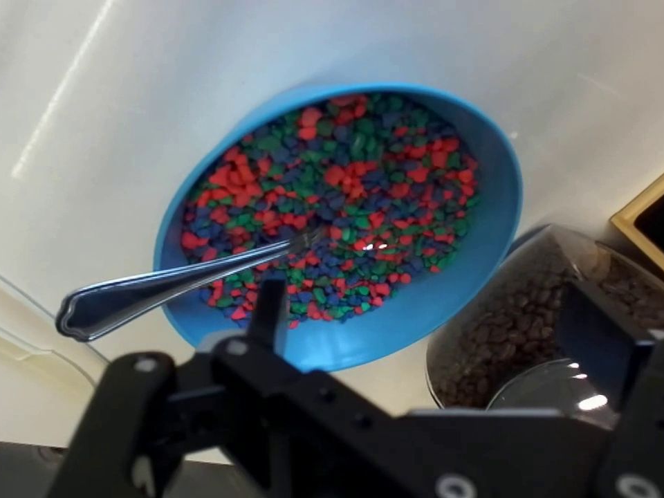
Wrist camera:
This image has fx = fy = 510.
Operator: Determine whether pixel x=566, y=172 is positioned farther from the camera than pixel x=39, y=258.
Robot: yes
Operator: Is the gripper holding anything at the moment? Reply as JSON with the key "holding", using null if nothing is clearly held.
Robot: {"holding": null}
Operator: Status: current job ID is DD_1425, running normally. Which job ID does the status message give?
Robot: DD_1425
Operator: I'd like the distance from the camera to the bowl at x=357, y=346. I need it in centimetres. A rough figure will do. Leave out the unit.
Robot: 30
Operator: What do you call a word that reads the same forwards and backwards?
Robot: A palindrome
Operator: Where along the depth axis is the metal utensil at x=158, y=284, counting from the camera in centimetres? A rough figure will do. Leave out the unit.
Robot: 21
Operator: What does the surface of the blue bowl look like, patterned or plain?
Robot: Plain, with no pattern
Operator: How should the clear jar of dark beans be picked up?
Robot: Firmly around its sides
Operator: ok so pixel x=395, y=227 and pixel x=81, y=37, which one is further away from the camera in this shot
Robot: pixel x=395, y=227
